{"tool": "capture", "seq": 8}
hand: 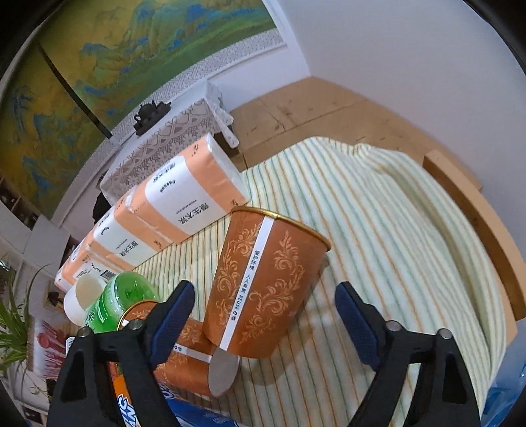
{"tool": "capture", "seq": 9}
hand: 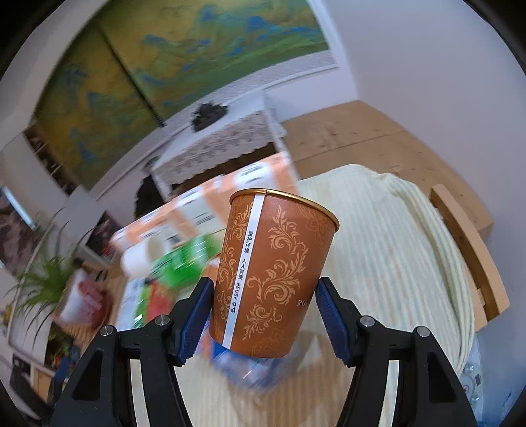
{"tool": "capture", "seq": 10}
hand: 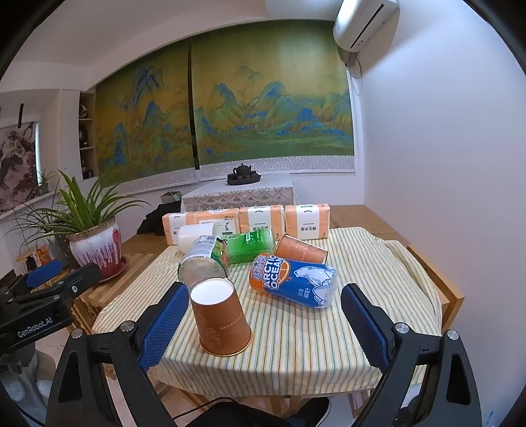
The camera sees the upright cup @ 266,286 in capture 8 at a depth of 0.108 meters.
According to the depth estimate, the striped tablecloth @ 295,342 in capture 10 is 0.231 meters from the camera.
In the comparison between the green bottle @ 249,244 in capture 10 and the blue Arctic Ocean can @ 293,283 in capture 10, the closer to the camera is the blue Arctic Ocean can.
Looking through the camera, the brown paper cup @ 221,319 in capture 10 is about 0.201 meters away.
